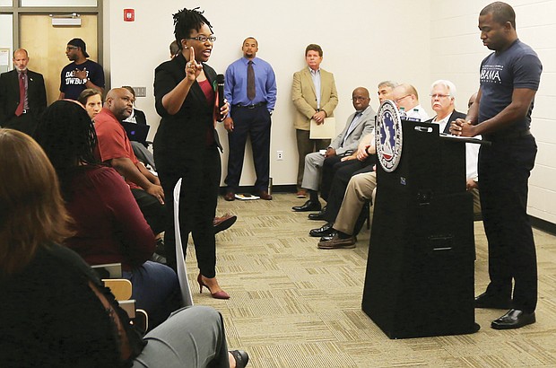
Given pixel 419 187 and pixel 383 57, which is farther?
pixel 383 57

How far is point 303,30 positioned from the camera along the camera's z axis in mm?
8734

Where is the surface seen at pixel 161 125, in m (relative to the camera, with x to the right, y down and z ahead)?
(-0.62, -0.32, 4.10)

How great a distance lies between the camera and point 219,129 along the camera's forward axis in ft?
28.5

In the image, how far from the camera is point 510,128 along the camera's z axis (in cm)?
389

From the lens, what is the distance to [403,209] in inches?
147

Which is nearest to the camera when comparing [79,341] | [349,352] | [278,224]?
[79,341]

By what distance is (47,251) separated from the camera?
168cm

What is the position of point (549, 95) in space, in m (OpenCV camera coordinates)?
(2.30, -0.75, 6.45)

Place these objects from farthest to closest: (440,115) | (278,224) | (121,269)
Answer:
(278,224)
(440,115)
(121,269)

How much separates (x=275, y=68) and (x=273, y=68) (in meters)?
0.02

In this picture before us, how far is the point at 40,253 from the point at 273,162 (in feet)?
23.6

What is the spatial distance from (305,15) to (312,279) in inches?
179

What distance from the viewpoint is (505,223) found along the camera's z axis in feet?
13.0

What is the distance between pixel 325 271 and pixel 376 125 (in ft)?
4.72

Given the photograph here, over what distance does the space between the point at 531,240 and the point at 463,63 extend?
4365mm

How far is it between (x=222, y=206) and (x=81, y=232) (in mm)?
5230

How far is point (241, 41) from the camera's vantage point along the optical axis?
858 centimetres

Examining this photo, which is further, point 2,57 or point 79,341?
point 2,57

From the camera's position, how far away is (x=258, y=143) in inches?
335

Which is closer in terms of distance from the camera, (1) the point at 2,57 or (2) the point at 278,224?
(2) the point at 278,224

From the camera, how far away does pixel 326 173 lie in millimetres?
7207

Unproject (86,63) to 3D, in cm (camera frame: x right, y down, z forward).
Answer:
(-217, -137, 866)
